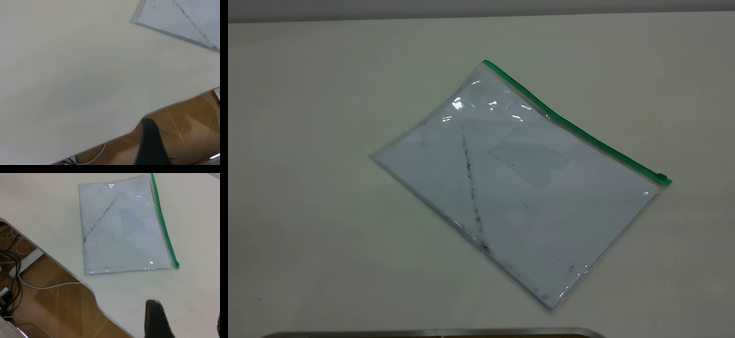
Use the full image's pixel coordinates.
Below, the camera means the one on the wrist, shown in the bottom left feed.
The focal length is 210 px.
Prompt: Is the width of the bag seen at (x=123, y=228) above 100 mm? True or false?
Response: True

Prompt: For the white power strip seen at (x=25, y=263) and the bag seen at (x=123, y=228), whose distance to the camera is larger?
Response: The white power strip

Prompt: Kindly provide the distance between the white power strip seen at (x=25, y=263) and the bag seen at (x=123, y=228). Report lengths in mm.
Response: 1086 mm

